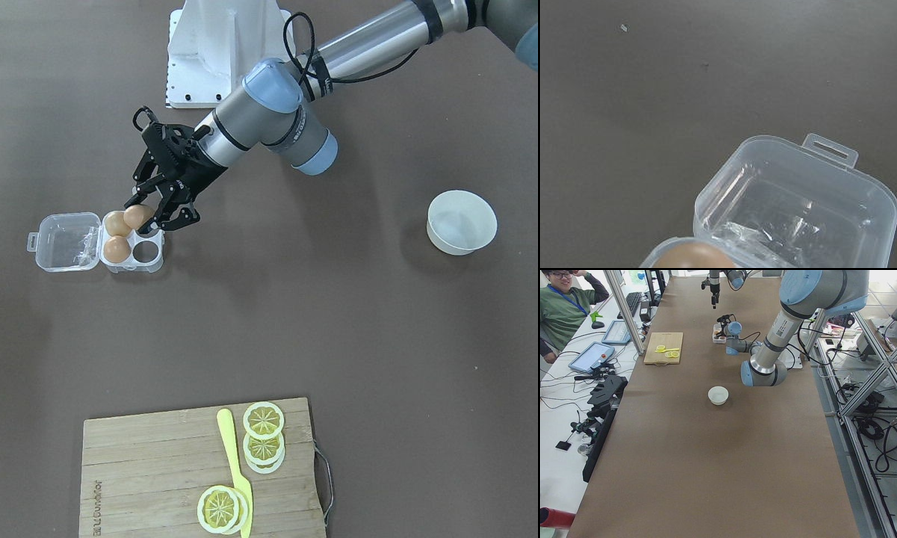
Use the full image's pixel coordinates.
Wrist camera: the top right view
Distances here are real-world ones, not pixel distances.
> Between pixel (660, 173) and pixel (562, 253), what's the distance? A rough figure will do. Reply in plain English.
Straight-line distance, pixel (660, 173) to pixel (562, 253): 8 centimetres.
> Between pixel (826, 105) and pixel (675, 83), what's the distance? A rough figure will do. Reply in plain English.
Straight-line distance, pixel (826, 105) to pixel (675, 83): 13 centimetres.
> Between pixel (846, 226) and pixel (655, 156), what's the distance? A rough figure will do. Reply in plain English.
Straight-line distance, pixel (846, 226) to pixel (655, 156): 13 centimetres.
> What depth does the camera see pixel (660, 173) at? A rough figure will do. Reply in plain English.
Pixel (660, 173) is at a depth of 30 centimetres.
> Need depth of pixel (826, 105) from the camera. A rough figure will do. Reply in plain English.
The camera sees pixel (826, 105) at a depth of 38 centimetres.
> Can you tell how far pixel (846, 226) is from the camera? A rough figure will do. Reply in plain English.
By my estimate, pixel (846, 226) is 28 centimetres from the camera.
